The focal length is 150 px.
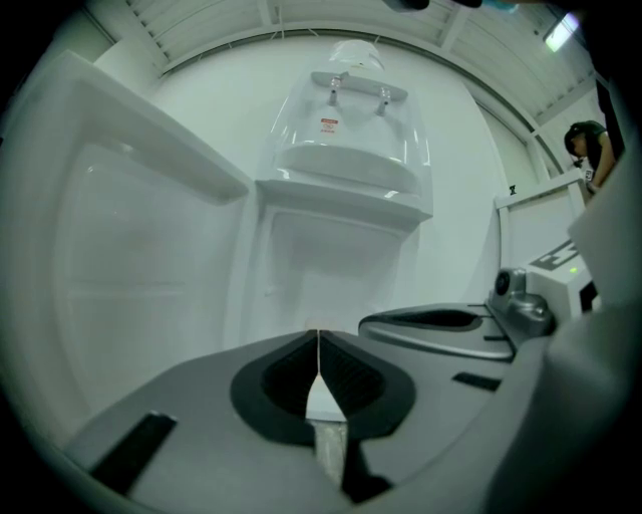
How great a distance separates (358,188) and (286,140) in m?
0.157

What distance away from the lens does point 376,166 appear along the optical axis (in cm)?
18.3

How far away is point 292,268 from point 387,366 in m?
0.351

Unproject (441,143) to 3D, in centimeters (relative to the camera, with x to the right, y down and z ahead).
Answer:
(60.7, -57.1, 53.3)

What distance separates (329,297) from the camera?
0.389 m

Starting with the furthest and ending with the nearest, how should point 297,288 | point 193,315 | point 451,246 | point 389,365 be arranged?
point 451,246 > point 297,288 > point 193,315 > point 389,365

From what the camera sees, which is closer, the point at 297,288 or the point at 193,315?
the point at 193,315

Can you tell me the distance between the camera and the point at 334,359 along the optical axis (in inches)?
3.23

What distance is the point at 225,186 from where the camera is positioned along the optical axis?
0.169 m

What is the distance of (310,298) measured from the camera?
0.387 m

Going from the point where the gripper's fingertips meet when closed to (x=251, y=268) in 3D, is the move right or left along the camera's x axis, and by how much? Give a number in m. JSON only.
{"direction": "left", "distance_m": 0.118}

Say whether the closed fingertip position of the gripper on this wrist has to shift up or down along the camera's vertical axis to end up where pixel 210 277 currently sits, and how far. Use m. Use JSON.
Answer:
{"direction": "up", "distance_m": 0.024}

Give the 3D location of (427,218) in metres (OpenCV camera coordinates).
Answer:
(0.179, -0.064, 0.220)

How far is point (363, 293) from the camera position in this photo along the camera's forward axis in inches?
14.80

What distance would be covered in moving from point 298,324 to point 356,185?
13.96 inches

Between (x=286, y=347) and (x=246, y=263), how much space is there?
17.2 cm

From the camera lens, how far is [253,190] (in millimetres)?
204

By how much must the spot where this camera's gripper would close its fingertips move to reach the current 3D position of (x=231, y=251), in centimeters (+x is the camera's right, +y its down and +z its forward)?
(-13.3, -6.0, 8.2)

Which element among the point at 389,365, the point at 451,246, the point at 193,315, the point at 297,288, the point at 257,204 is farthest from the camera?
the point at 451,246

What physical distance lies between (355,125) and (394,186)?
17.4cm

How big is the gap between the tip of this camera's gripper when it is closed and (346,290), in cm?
28.5

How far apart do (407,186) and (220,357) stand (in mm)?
271

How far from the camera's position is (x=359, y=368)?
0.060 meters

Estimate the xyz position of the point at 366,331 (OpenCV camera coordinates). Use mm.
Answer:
(33, 56, 102)

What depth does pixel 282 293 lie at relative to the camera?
1.250 ft

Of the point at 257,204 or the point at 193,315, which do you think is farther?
the point at 257,204

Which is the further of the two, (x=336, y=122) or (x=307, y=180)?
(x=336, y=122)
